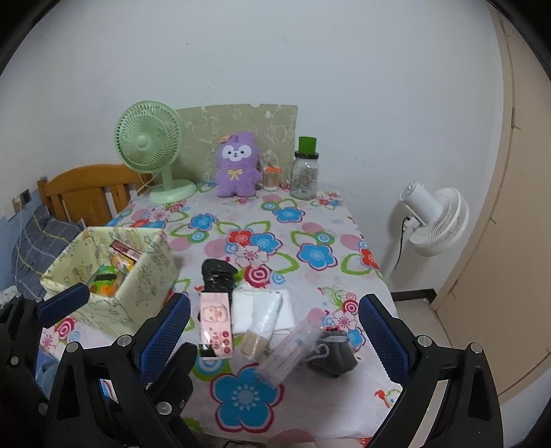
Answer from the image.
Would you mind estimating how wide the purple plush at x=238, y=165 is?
130 mm.

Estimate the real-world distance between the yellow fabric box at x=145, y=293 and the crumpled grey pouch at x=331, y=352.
246 mm.

